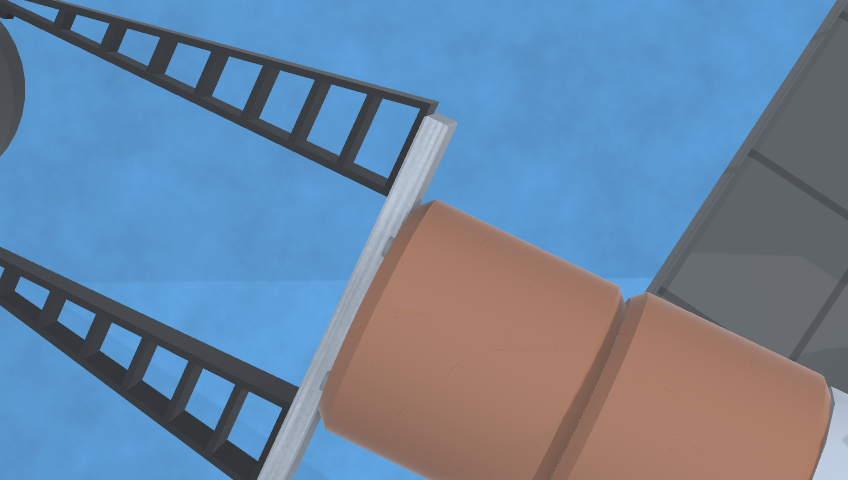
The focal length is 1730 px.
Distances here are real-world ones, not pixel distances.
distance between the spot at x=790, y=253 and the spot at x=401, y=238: 226 mm
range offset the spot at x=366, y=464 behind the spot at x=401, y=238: 1138 mm
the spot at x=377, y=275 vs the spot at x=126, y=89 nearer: the spot at x=377, y=275
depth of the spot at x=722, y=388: 375 mm
